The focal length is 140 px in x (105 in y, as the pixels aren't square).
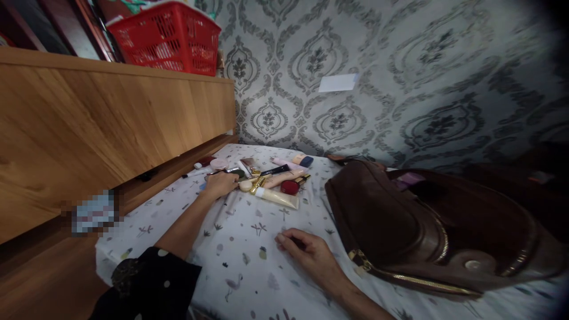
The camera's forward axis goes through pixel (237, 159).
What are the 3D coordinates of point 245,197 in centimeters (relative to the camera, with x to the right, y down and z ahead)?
(2.4, 15.4, 42.8)

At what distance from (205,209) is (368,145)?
908 mm

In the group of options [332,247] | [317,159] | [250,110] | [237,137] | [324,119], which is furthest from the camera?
[237,137]

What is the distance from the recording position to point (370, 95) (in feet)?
1.99

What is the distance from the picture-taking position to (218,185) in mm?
363

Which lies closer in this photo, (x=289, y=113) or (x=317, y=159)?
(x=317, y=159)

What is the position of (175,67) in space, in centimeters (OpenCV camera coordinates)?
(-22.4, -44.5, 51.1)

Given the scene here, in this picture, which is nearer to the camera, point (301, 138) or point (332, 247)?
point (332, 247)

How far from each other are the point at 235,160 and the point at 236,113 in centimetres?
44.9

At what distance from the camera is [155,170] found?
518 mm

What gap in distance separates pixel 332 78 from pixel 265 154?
520 mm

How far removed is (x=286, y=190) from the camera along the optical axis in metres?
0.43

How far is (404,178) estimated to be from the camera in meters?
0.35

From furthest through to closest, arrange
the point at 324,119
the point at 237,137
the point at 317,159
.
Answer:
the point at 237,137 > the point at 324,119 > the point at 317,159

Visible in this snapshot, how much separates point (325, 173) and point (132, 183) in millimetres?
675

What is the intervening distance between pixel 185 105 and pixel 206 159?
29.3 centimetres

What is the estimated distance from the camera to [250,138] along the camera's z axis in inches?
36.69

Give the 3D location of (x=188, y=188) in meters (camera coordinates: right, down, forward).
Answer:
(-0.168, 0.131, 0.485)

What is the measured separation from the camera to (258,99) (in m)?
0.77

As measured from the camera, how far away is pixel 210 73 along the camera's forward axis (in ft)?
1.95

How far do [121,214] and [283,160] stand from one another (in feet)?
1.84

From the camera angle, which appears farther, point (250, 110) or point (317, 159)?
point (250, 110)

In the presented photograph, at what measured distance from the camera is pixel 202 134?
0.62m
